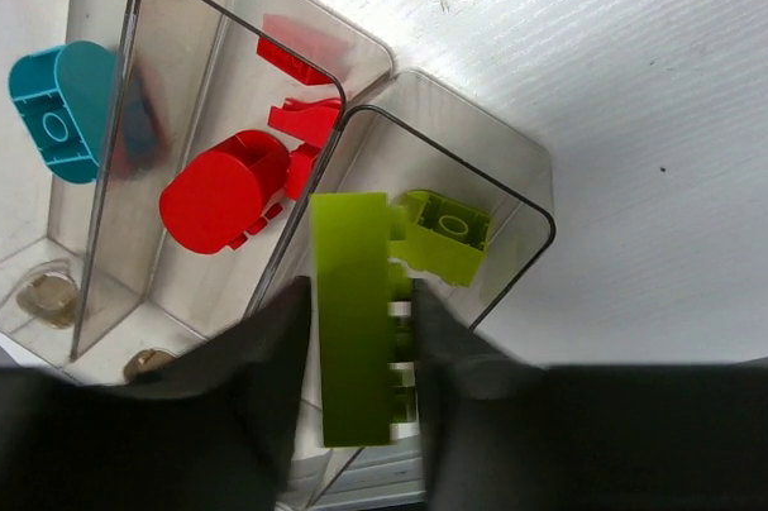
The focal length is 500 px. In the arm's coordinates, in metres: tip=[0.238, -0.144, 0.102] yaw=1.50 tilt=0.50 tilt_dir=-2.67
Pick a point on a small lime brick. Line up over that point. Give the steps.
Small lime brick: pixel (445, 234)
Going straight down, the gripper lands at: (359, 288)
Gap right in the picture: about 0.016 m
Gap up in the picture: about -0.011 m, ignoring height (the point only appears above the landing spot because of the viewpoint)
Picture right, in the arm's axes = (cos(yaw), sin(yaw)) = (cos(1.50), sin(1.50)) = (0.071, 0.997)
Picture up, in the arm's axes = (-sin(yaw), cos(yaw)) = (-0.997, 0.071)
Move = gap right * picture right + gap up * picture up = 0.016 * (0.071, 0.997) + (-0.011) * (-0.997, 0.071) = (0.012, 0.015) m
Target = tip + move = (0.238, -0.144) + (0.012, 0.015) = (0.250, -0.129) m
Distance to move = sqrt(0.012^2 + 0.015^2) = 0.019 m
Lined up before moving (within 0.02 m)? 0.019 < 0.02, so yes
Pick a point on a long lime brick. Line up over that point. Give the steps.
Long lime brick: pixel (349, 304)
Going straight down, the gripper lands at: (359, 288)
Gap right in the picture: about 0.003 m
Gap up in the picture: about 0.006 m, ignoring height (the point only appears below the landing spot because of the viewpoint)
Picture right, in the arm's axes = (cos(yaw), sin(yaw)) = (cos(1.50), sin(1.50)) = (0.071, 0.997)
Picture up, in the arm's axes = (-sin(yaw), cos(yaw)) = (-0.997, 0.071)
Move = gap right * picture right + gap up * picture up = 0.003 * (0.071, 0.997) + 0.006 * (-0.997, 0.071) = (-0.006, 0.003) m
Target = tip + move = (0.238, -0.144) + (-0.006, 0.003) = (0.232, -0.141) m
Distance to move = sqrt((-0.006)^2 + 0.003^2) = 0.007 m
Lined up before moving (within 0.02 m)? 0.007 < 0.02, so yes
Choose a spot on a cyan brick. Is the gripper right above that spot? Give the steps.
Cyan brick: pixel (60, 108)
Going straight down, the gripper lands at: (359, 288)
Gap right in the picture: about -0.157 m
Gap up in the picture: about 0.035 m
Picture right, in the arm's axes = (cos(yaw), sin(yaw)) = (cos(1.50), sin(1.50)) = (0.071, 0.997)
Picture up, in the arm's axes = (-sin(yaw), cos(yaw)) = (-0.997, 0.071)
Move = gap right * picture right + gap up * picture up = -0.157 * (0.071, 0.997) + 0.035 * (-0.997, 0.071) = (-0.046, -0.154) m
Target = tip + move = (0.238, -0.144) + (-0.046, -0.154) = (0.192, -0.298) m
Distance to move = sqrt((-0.046)^2 + (-0.154)^2) = 0.161 m
Lined up (within 0.02 m)? 0.161 >= 0.02, so no
